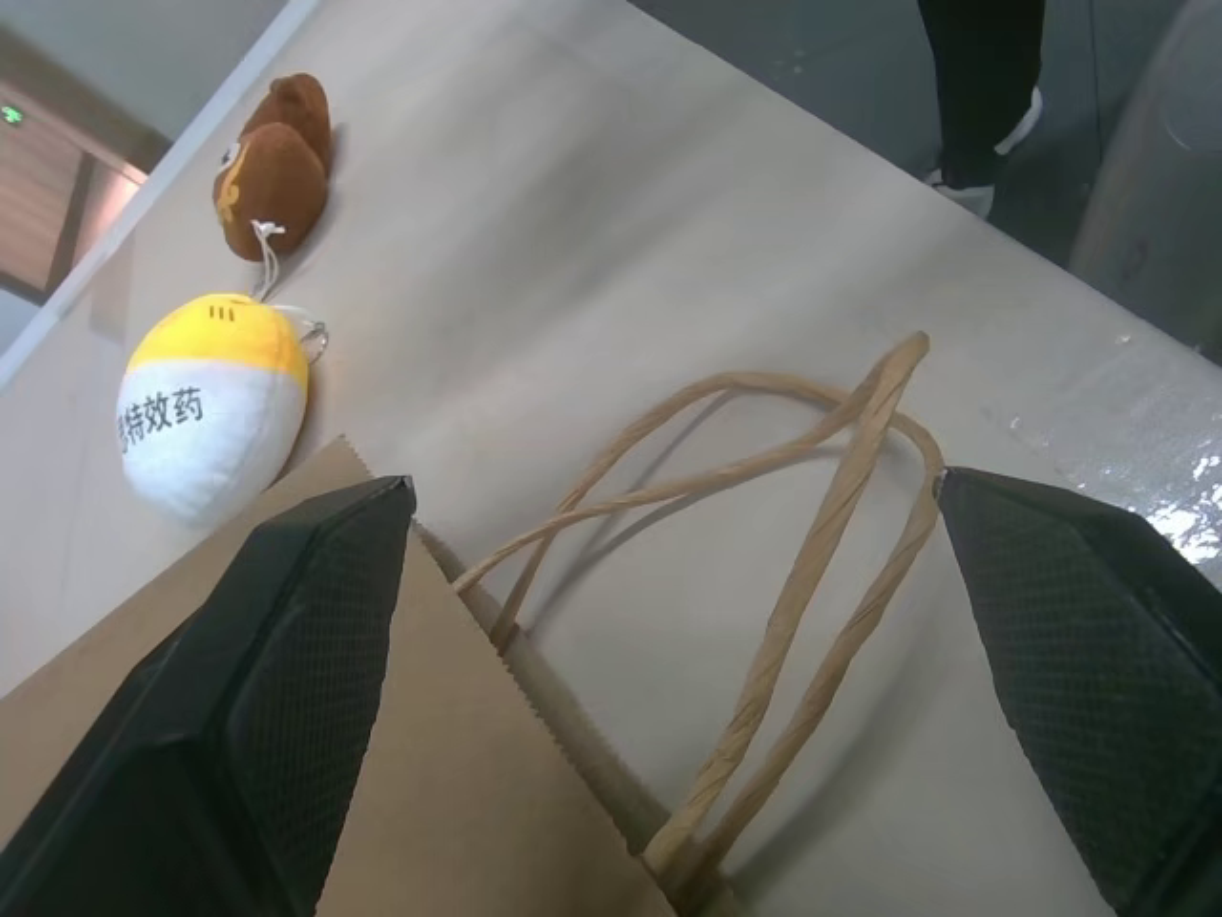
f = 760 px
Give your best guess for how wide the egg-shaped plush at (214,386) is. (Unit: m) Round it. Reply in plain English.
The egg-shaped plush at (214,386) measures 0.06 metres across.
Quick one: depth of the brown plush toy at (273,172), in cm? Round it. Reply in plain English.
From the viewpoint of this photo, the brown plush toy at (273,172) is 34 centimetres away.
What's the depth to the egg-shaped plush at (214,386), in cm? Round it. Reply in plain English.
The egg-shaped plush at (214,386) sits 25 centimetres from the camera.
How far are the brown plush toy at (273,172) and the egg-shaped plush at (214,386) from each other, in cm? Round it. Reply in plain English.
The Euclidean distance from the brown plush toy at (273,172) to the egg-shaped plush at (214,386) measures 14 centimetres.
